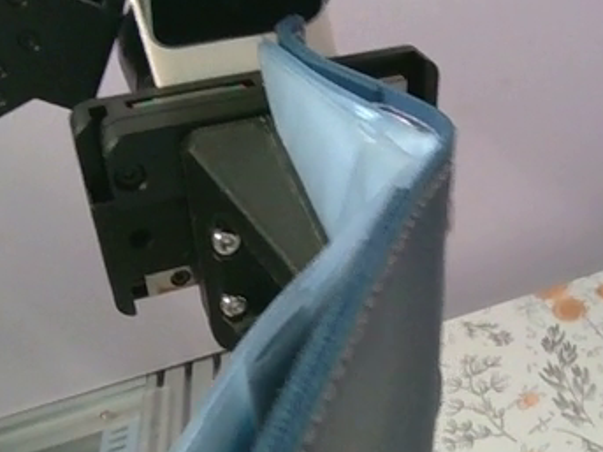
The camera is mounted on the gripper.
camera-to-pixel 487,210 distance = 68 cm
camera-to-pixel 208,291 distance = 20 cm
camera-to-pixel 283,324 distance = 8 cm
